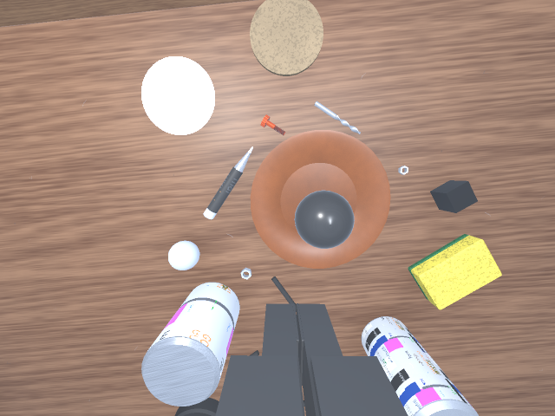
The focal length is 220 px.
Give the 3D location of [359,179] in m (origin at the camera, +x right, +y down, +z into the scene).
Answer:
(0.103, -0.035, 0.271)

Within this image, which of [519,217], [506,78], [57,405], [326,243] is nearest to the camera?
[326,243]

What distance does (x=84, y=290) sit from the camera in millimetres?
306

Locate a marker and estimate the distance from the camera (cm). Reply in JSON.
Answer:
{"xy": [226, 187], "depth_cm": 26.7}

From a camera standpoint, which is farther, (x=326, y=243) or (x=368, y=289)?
(x=368, y=289)

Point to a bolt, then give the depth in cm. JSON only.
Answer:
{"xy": [271, 125], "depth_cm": 25.9}

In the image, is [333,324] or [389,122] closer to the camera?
[389,122]

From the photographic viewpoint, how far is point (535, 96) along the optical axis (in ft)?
0.858

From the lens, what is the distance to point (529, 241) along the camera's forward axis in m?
0.290

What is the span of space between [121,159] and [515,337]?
0.599 m

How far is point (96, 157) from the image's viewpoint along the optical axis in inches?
10.90

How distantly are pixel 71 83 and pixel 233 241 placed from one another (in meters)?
0.277

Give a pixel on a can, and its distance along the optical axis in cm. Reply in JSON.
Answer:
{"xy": [192, 347], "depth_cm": 19.4}

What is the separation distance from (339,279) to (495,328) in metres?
0.238

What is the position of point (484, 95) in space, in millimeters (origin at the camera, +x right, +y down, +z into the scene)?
(251, -136, 262)

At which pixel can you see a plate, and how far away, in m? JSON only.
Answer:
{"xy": [313, 172], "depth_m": 0.274}

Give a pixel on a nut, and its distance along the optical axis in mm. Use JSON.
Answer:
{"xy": [244, 276], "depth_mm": 297}

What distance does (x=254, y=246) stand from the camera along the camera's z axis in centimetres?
29.4

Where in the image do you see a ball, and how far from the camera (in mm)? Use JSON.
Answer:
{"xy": [324, 219], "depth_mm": 216}

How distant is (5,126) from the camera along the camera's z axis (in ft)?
0.892

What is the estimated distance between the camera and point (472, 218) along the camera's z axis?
0.936ft

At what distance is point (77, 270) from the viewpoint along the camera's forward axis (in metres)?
0.301

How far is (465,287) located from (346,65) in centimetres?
31.1
